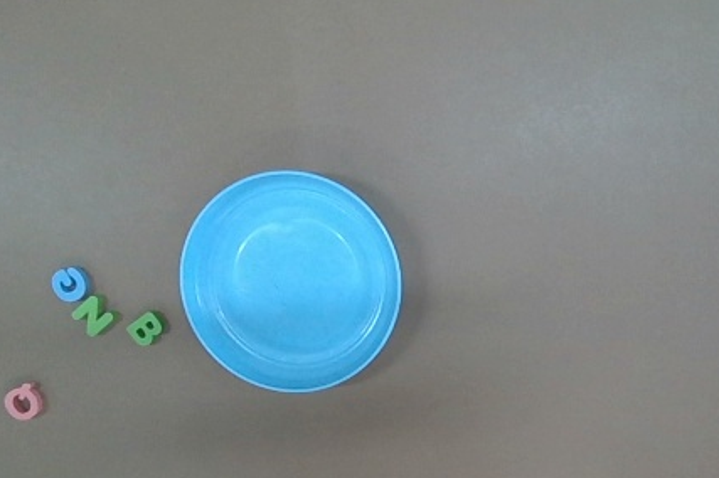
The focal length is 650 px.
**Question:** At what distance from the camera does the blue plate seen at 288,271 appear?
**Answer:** Approximately 59.6 cm.

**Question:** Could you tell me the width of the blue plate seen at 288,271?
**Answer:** My estimate is 19.7 cm.

